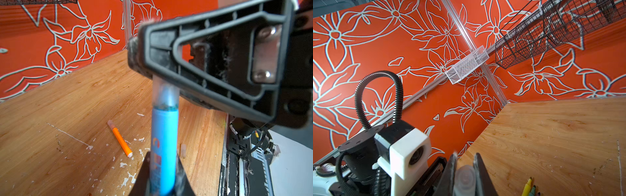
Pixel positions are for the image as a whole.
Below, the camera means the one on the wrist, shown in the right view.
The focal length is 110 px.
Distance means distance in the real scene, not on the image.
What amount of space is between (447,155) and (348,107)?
1.776 feet

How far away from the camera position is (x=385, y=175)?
123 mm

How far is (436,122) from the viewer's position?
0.671 m

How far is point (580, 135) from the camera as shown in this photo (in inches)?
15.26

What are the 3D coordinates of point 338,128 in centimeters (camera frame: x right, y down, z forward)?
(-57.9, 12.6, 47.6)

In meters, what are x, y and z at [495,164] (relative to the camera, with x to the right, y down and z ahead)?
(0.109, 0.261, 0.486)

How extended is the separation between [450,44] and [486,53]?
26.2 centimetres

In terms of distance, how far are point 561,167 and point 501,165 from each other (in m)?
0.193

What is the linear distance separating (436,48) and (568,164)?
786 mm

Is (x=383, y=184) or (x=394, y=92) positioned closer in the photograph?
(x=383, y=184)

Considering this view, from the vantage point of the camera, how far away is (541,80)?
2.031ft

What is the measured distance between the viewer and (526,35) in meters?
0.531

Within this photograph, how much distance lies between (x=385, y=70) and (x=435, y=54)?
0.947 ft

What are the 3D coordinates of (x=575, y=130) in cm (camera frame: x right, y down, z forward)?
(36.7, 10.6, 40.8)

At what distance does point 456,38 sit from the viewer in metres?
0.786

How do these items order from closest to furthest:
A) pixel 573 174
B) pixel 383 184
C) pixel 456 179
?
pixel 456 179 → pixel 383 184 → pixel 573 174

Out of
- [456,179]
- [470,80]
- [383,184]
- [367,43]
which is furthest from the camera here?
[470,80]

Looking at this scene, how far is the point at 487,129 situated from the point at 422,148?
65.8cm

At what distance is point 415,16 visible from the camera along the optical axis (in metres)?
0.665

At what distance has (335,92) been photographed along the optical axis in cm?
47.8

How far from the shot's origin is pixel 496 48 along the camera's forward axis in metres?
0.680

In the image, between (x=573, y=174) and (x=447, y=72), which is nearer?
(x=573, y=174)

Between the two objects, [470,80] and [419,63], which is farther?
[470,80]
